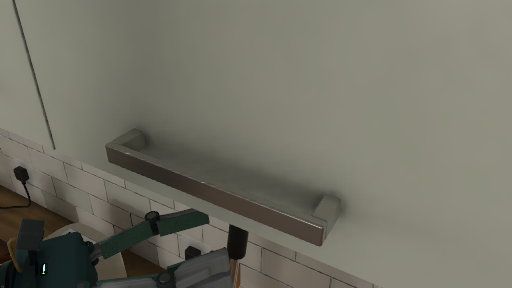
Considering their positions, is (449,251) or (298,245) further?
(298,245)

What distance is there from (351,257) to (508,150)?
0.13 m

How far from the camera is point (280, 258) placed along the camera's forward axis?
2.668 feet

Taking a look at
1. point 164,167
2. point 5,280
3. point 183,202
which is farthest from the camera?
point 5,280

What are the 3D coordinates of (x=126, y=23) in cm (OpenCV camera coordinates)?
(-9.7, -9.0, 30.5)

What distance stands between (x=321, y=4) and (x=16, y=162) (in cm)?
124.7

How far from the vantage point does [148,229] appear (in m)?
0.53

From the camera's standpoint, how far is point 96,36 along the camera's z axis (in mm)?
328

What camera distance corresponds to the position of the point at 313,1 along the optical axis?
0.742 ft

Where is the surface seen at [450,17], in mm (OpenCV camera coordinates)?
(94, -61, 196)

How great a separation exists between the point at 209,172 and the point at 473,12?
0.710ft

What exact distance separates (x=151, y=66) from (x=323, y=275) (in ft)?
1.95

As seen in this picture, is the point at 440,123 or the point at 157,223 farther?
the point at 157,223

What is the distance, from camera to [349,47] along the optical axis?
0.23m

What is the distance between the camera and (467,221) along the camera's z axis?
0.783 feet

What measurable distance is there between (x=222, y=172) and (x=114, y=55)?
0.13m

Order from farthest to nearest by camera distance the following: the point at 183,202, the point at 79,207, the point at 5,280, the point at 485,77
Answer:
1. the point at 79,207
2. the point at 5,280
3. the point at 183,202
4. the point at 485,77

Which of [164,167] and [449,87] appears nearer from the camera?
[449,87]

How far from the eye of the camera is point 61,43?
354mm

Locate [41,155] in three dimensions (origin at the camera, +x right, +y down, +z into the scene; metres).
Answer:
(-0.589, 0.032, 1.119)

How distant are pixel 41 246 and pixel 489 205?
1.517 ft

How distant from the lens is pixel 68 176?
1096 millimetres

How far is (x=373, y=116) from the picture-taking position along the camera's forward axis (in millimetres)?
239
